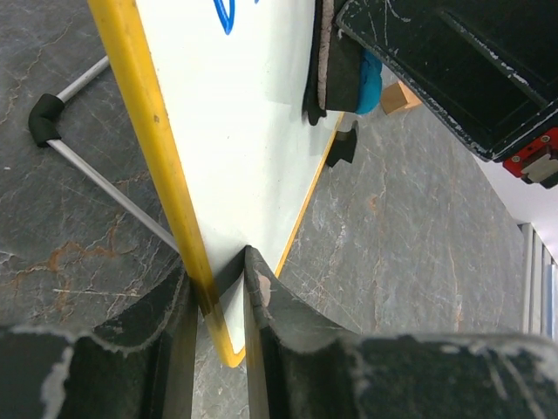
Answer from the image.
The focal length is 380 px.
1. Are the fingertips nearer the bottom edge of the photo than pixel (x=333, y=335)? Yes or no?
no
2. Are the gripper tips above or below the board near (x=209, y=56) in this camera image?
below
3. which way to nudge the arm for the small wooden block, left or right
right
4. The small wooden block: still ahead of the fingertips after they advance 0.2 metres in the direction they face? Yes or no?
yes
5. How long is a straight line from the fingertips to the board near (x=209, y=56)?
0.082 metres
